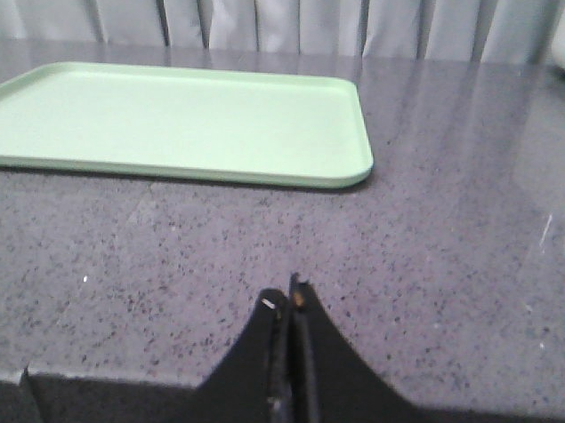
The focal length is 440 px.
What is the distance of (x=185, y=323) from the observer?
0.687ft

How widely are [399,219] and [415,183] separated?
5.7cm

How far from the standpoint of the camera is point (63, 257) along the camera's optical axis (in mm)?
248

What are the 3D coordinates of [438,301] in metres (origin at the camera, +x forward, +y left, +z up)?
(0.229, -0.080, -0.046)

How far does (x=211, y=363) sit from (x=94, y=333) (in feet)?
0.187

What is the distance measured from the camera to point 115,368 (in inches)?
7.35

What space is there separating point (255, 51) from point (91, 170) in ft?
1.568

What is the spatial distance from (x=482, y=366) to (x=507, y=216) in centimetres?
14.2

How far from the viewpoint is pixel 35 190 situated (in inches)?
12.18

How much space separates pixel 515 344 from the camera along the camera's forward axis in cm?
20.7

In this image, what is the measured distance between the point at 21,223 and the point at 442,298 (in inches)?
9.96

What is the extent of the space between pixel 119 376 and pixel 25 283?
86 mm

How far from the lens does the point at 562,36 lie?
61.0 centimetres

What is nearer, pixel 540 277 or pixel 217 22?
pixel 540 277

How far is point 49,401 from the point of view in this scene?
0.619 feet

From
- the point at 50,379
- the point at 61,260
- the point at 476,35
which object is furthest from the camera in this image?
the point at 476,35

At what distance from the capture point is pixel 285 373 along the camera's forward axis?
8.6 cm

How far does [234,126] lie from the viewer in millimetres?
416

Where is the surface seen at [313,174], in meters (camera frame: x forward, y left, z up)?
(0.314, -0.022, 0.027)

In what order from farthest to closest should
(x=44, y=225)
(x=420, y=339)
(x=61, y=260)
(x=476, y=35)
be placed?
(x=476, y=35) → (x=44, y=225) → (x=61, y=260) → (x=420, y=339)

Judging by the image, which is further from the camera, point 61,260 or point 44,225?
point 44,225

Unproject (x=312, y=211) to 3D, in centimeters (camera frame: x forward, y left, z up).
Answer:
(29.8, -2.1, 0.0)

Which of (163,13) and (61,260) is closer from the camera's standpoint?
(61,260)
